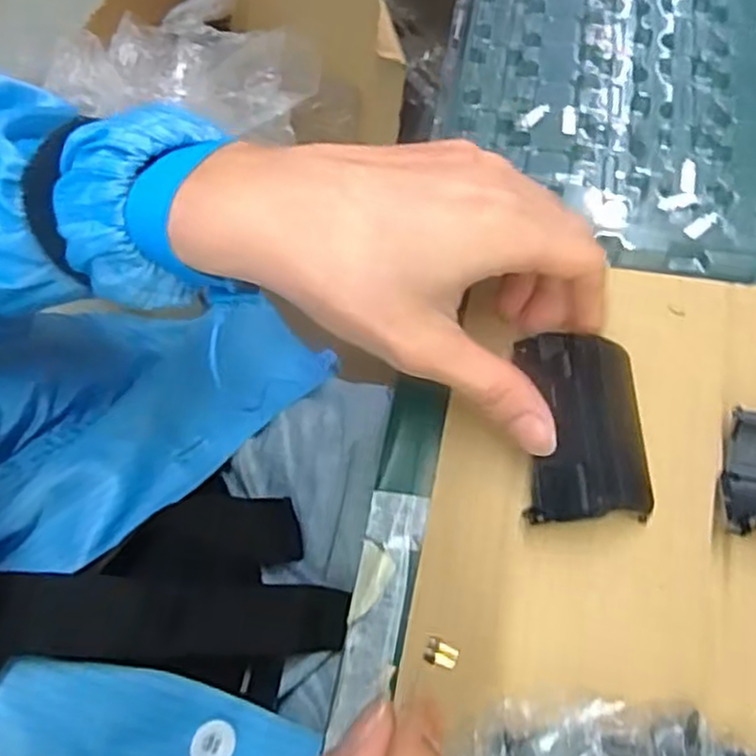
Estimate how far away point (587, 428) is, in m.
0.270
